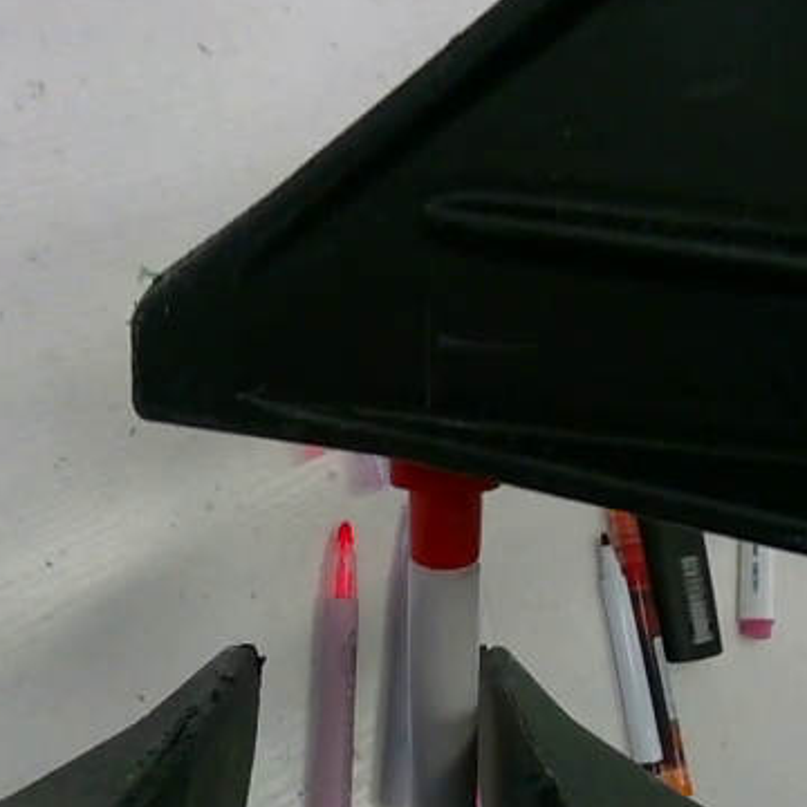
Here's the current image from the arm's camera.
The distance from the fingertips to the orange-ended pen near x=628, y=548 is 0.197m.
Along where the gripper points, the separation between its tips and the white pen near x=619, y=608 is 0.106m.
The sideways correction needed to align the end effector with the white pen near x=619, y=608 is 0.079m right.
